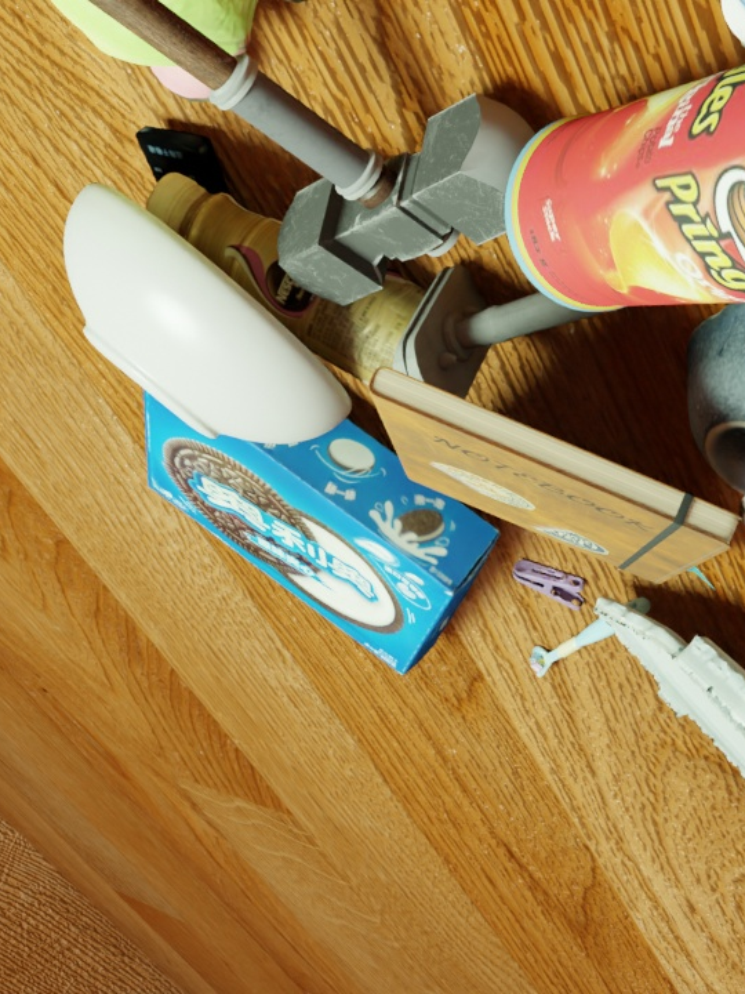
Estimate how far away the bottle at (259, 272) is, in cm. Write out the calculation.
Edges: (146, 208), (406, 332)
Actual size across the view ≈ 15.3 cm
Size in the image = √((406 − 146)² + (332 − 208)²) = 288 px
Focal length ≈ 1270 px
Depth = focal length × actual size / size in the image = 1270 × 15.3 / 288 = 67.5 cm
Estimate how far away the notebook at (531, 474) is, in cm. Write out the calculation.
Edges: (368, 398), (727, 550)
Actual size across the view ≈ 19.5 cm
Size in the image = √((727 − 368)² + (550 − 398)²) = 390 px
Depth = focal length × actual size / size in the image = 1270 × 19.5 / 390 = 63.5 cm
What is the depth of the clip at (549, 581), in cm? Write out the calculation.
Edges: (512, 572), (583, 596)
Actual size across the view ≈ 4.8 cm
Size in the image = √((583 − 512)² + (596 − 572)²) = 75 px
Depth = focal length × actual size / size in the image = 1270 × 4.8 / 75 = 81.3 cm
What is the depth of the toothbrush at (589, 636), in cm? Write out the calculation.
Edges: (530, 665), (647, 598)
Actual size across the view ≈ 8.8 cm
Size in the image = √((647 − 530)² + (665 − 598)²) = 135 px
Depth = focal length × actual size / size in the image = 1270 × 8.8 / 135 = 82.8 cm
